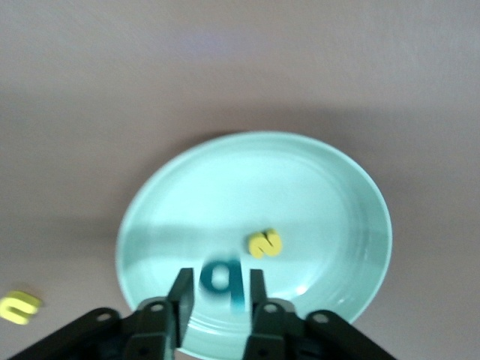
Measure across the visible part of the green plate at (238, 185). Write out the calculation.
True size ≈ 19.1 cm
Edges: (120, 284), (382, 197)
Apparent size = √((382 - 120)² + (284 - 197)²) = 276 px
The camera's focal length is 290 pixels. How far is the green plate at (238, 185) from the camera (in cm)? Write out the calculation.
Depth = focal length × true size / apparent size = 290 × 19.1 / 276 = 20.1 cm
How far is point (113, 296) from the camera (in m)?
0.238
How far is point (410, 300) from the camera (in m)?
0.273
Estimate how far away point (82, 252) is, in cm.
22.1
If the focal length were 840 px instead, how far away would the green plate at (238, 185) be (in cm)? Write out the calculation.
Depth = focal length × true size / apparent size = 840 × 19.1 / 276 = 58.1 cm
